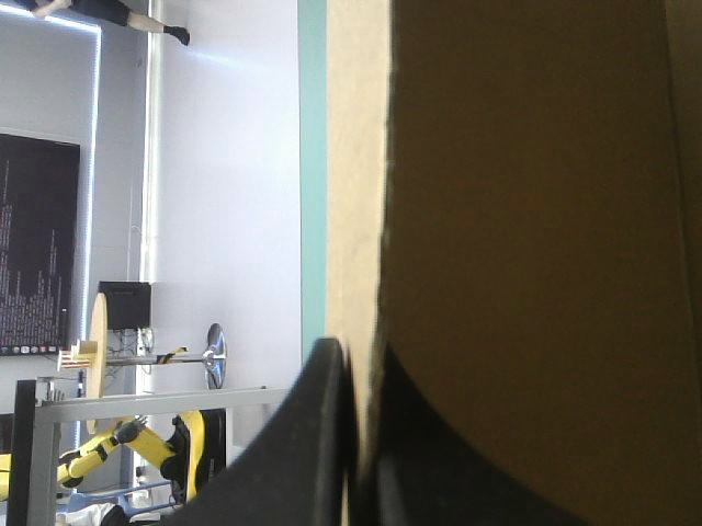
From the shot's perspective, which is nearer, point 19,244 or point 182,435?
point 182,435

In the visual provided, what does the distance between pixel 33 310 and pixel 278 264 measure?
2.49 metres

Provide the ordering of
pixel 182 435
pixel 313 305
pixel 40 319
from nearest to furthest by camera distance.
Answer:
pixel 313 305 < pixel 182 435 < pixel 40 319

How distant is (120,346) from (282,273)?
2334mm

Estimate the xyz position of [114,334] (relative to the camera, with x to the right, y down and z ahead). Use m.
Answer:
(-1.925, 0.821, 4.535)

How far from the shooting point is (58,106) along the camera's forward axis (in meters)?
4.61

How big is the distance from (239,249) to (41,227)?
2021 millimetres

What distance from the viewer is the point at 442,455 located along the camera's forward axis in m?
0.07

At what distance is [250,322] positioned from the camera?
3.21 meters

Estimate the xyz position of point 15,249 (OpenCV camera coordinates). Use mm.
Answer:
(-2592, 104, 4298)

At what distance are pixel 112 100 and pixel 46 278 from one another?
5.453ft

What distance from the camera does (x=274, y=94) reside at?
3.22m

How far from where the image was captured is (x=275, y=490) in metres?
0.07

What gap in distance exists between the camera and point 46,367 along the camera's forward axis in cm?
426.7

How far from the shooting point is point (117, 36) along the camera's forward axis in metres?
5.04

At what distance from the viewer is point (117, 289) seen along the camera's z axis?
4.60m

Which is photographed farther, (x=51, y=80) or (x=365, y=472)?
(x=51, y=80)

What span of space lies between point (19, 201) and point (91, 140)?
0.76 metres

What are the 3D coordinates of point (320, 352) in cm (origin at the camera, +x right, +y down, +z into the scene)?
(-0.5, 2.3, 10.7)

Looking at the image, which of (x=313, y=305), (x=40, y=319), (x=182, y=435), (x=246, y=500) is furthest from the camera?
(x=40, y=319)

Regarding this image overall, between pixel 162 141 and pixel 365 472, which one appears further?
pixel 162 141

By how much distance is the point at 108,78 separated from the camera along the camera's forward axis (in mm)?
4893

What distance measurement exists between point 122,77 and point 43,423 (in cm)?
404.2
